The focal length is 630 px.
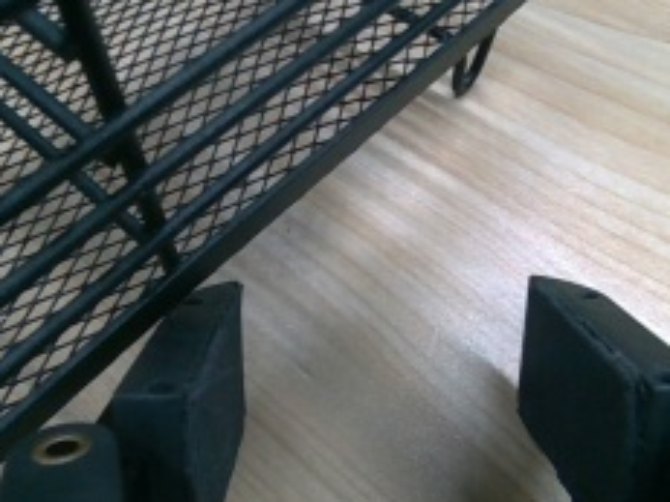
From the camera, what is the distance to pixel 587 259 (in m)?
0.124

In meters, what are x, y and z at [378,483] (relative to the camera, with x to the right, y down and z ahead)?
(0.007, 0.038, 0.100)

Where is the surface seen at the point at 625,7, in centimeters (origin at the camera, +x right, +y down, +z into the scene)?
(7.7, -6.4, 17.0)

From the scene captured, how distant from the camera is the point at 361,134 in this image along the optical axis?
0.340 feet

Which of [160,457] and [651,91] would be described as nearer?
[160,457]

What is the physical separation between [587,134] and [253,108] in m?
0.095

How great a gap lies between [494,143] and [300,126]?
0.069m

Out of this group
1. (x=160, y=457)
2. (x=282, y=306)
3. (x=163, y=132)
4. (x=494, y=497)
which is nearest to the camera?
(x=160, y=457)

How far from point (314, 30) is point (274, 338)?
0.089 metres

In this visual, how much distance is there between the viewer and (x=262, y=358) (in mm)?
113

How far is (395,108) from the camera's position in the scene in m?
0.109

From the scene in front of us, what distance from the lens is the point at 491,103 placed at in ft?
0.492

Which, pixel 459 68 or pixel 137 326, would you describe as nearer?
pixel 137 326

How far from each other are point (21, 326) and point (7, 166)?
0.048 meters

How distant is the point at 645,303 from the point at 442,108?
0.062 meters

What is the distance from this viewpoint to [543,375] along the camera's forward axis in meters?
0.085

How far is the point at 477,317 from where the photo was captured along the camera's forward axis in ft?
0.385

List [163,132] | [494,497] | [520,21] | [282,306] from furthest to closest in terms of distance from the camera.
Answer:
1. [520,21]
2. [163,132]
3. [282,306]
4. [494,497]

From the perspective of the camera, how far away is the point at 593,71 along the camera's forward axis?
0.510 feet

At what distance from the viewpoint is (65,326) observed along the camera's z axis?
6.9 cm

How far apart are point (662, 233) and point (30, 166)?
0.134m

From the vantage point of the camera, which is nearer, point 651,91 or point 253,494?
point 253,494

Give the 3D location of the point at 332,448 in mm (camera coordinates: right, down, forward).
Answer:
(-1, 33, 104)
